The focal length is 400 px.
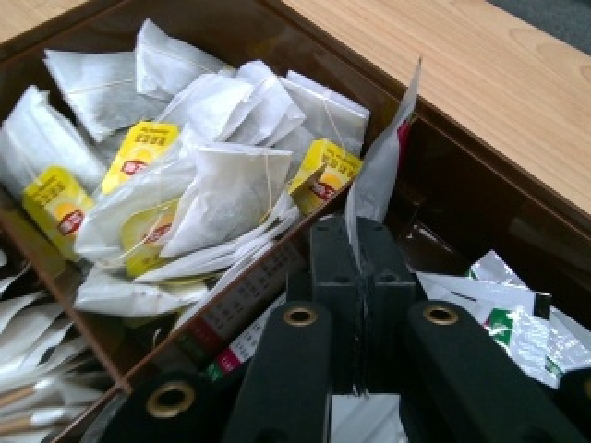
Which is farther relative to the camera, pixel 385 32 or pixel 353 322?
pixel 385 32

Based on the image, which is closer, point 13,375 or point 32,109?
point 13,375

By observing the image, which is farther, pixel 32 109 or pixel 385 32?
pixel 385 32

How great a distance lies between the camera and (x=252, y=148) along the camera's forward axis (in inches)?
5.53

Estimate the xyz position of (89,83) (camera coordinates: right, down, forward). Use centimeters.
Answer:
(-8.2, -5.5, 16.2)

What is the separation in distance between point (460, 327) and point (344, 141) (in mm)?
111

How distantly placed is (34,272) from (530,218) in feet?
0.615

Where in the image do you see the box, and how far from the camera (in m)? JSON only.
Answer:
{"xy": [516, 229], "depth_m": 0.136}

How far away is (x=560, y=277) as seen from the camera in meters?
0.134

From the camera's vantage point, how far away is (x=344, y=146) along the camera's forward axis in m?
0.165

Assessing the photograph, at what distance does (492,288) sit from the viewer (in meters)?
0.130

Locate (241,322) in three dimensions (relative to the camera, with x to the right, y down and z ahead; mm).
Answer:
(-18, 34, 138)

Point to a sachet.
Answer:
(383, 161)

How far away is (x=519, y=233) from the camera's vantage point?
13.6 centimetres

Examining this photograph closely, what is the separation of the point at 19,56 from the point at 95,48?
2.7 centimetres

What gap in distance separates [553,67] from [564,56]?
0.043ft

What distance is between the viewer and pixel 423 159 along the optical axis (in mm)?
149

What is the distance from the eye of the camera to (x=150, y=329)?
0.133m

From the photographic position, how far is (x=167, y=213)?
13.5 cm
